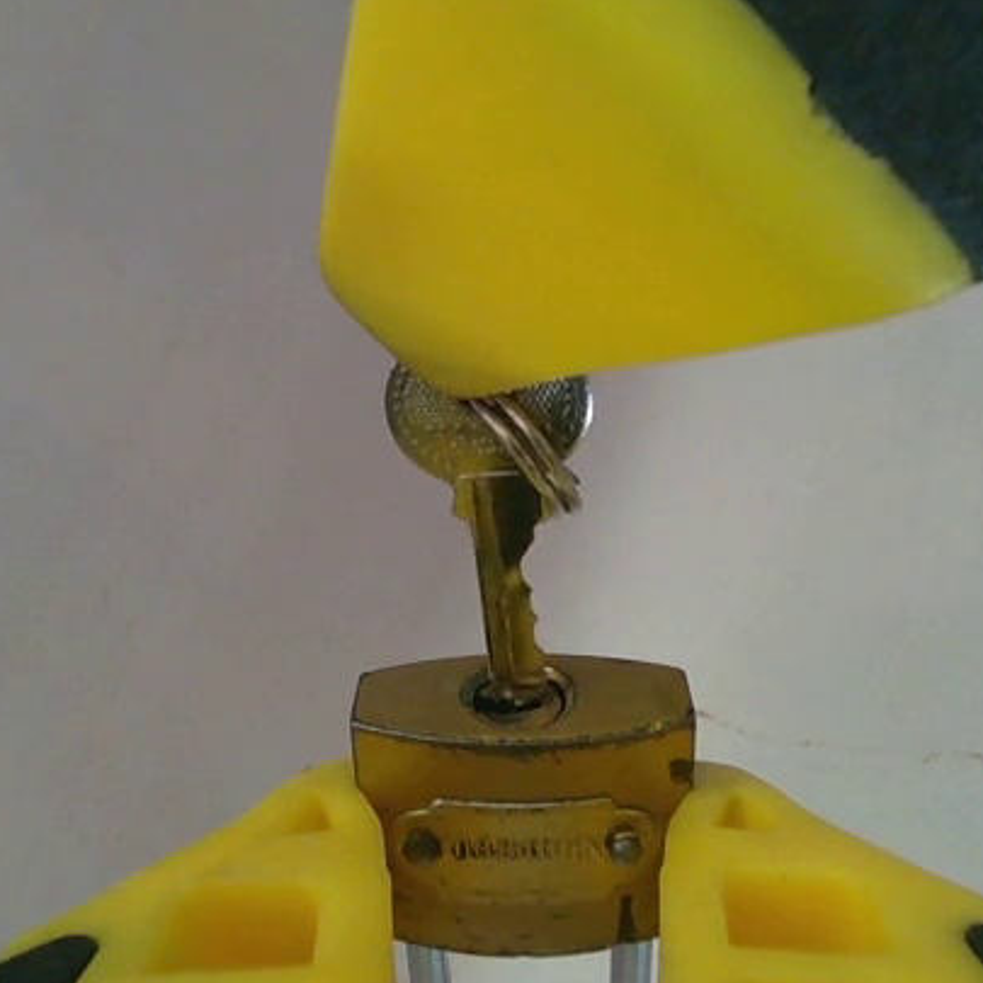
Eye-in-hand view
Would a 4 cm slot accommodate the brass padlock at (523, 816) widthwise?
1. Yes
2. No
1.

